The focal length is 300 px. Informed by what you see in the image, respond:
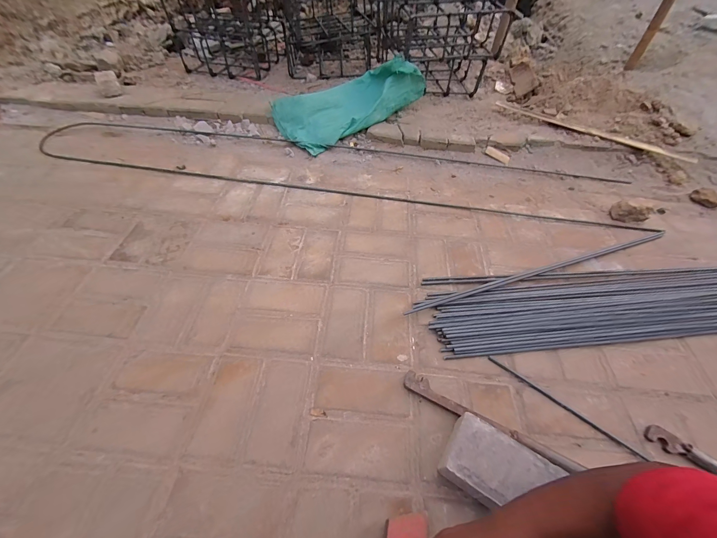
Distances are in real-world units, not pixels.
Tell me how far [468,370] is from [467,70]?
1.463 m

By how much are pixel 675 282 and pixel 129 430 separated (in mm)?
1318

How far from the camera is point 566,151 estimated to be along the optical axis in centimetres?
115.9

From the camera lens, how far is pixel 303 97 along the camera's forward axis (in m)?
1.226

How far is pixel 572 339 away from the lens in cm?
70.7

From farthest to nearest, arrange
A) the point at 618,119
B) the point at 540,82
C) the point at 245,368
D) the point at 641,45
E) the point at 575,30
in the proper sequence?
1. the point at 575,30
2. the point at 641,45
3. the point at 540,82
4. the point at 618,119
5. the point at 245,368

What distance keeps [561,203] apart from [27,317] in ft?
5.025

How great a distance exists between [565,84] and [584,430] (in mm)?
1440

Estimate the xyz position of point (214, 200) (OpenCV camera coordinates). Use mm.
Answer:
(-474, -225, 993)

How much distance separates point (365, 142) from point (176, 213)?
2.358 ft

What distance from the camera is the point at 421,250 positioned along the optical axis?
871 millimetres

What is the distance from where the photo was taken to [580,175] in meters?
1.125

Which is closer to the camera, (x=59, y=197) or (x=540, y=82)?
(x=59, y=197)

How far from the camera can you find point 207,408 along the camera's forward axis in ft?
1.930

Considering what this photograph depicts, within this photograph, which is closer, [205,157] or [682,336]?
[682,336]

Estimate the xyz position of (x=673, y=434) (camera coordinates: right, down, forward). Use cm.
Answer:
(59.8, 31.5, 57.3)

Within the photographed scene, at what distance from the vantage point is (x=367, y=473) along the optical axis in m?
0.531

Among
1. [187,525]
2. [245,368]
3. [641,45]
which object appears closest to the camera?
[187,525]

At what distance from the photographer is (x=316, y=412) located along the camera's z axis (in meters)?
0.590

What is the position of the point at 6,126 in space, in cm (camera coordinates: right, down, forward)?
(-144.3, -58.7, 124.2)

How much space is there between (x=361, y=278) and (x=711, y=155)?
4.679ft

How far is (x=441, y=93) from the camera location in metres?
1.393

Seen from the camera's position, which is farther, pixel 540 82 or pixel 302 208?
pixel 540 82
